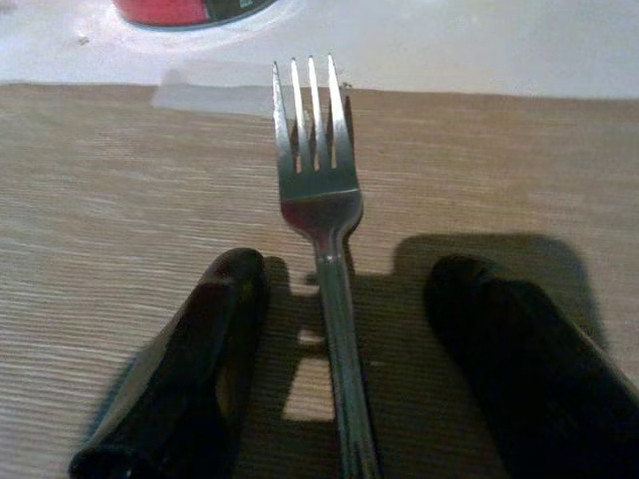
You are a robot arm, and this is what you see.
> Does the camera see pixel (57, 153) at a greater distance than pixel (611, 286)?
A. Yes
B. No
A.
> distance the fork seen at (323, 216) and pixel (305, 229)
0.7cm
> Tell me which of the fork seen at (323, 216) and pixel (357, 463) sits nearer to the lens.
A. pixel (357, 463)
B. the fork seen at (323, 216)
A.
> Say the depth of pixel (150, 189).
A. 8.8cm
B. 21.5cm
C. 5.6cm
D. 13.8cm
D.
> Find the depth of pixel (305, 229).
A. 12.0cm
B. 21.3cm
A.
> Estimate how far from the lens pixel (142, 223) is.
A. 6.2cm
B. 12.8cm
B.
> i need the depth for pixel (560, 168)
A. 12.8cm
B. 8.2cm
A.
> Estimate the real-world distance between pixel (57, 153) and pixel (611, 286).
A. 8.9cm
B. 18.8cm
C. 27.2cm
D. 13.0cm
B.
